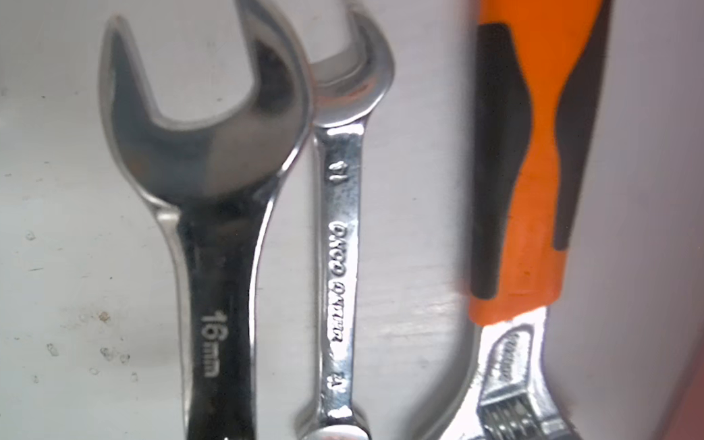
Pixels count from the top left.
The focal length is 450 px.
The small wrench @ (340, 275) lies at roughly 6.0 inches from the camera.
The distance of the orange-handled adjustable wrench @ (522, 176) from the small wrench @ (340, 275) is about 2.2 inches.
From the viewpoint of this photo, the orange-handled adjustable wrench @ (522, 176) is 5.3 inches away.
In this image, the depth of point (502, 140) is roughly 5.2 inches.
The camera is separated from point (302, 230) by 5.8 inches.
